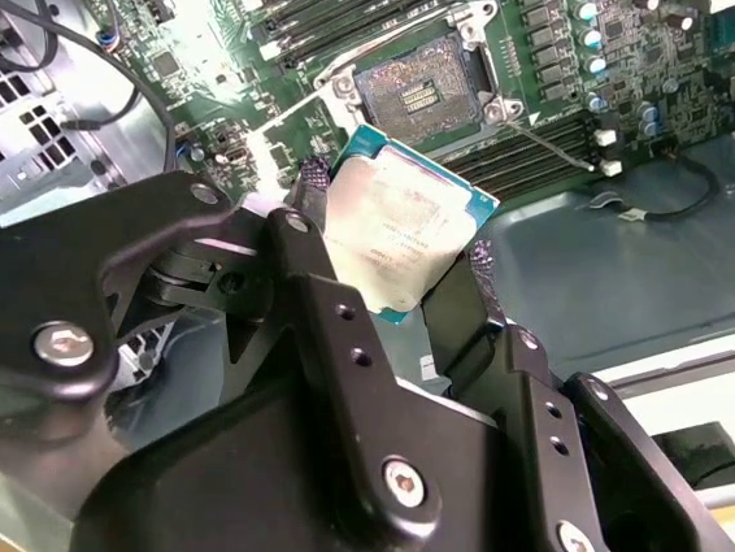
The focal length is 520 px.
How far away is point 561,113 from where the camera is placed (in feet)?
0.96

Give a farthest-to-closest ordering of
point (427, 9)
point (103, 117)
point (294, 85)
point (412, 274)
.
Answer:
point (103, 117) → point (294, 85) → point (427, 9) → point (412, 274)

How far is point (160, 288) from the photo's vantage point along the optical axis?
98 millimetres

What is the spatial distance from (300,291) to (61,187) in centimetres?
19.9

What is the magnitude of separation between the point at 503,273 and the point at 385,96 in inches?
4.65

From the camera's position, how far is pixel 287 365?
0.281 feet

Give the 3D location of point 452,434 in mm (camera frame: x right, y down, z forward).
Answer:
(14, 26, 85)

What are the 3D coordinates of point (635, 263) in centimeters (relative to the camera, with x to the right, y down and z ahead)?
(13.3, -0.7, 26.0)

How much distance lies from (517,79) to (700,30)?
93 mm

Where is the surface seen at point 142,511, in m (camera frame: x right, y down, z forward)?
(-0.023, 0.024, 0.052)

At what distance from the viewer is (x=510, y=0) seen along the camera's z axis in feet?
0.85

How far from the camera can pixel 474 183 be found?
315 mm

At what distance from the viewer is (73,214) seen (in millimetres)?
79

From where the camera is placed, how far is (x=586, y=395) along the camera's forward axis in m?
0.11

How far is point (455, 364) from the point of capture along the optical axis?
0.13 m

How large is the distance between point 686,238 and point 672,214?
18 mm

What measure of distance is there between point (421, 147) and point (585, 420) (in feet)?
0.73

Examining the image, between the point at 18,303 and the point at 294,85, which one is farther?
the point at 294,85

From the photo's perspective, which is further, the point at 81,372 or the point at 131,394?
the point at 131,394

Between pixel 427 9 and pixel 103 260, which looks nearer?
pixel 103 260

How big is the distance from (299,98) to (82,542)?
0.27m

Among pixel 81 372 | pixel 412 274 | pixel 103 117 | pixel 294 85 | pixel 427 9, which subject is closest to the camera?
pixel 81 372

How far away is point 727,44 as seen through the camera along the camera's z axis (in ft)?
0.88
